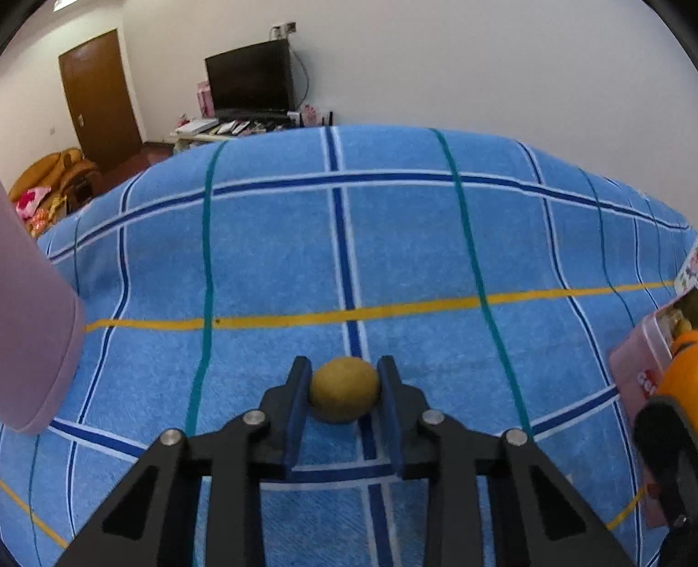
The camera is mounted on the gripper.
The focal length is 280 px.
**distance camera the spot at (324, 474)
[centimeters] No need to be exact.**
approx. 10 centimeters

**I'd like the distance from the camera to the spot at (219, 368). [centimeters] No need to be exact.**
approx. 12 centimeters

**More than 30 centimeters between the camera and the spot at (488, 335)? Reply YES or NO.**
NO

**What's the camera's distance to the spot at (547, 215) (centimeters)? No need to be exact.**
approx. 17 centimeters

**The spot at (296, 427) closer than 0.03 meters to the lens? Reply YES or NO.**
NO

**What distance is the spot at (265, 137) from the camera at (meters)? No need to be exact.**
approx. 0.17 meters

